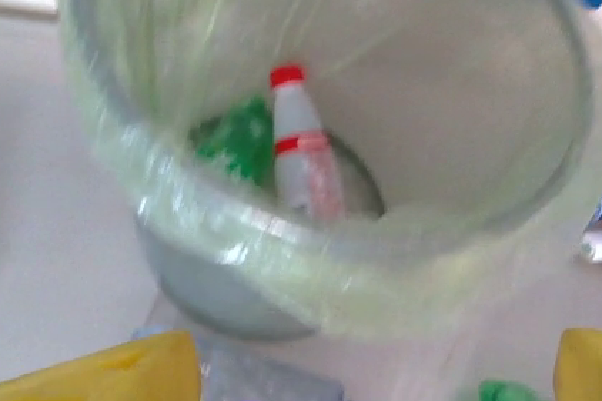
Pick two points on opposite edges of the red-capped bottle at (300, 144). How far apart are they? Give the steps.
Physical span ≈ 4.3 cm
Opposite edges: (276, 150), (328, 138)
Span in pixels = sqrt((328 - 276)^2 + (150 - 138)^2) = 53 px
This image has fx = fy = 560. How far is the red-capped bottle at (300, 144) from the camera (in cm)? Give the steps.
Distance from the camera = focal length * physical span / span in pixels = 560 * 4.3 / 53 = 45.4 cm
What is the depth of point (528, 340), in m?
0.527
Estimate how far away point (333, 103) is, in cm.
51.6
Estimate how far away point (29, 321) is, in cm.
40.6
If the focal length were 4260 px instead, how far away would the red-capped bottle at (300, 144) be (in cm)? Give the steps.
Distance from the camera = focal length * physical span / span in pixels = 4260 * 4.3 / 53 = 345.6 cm
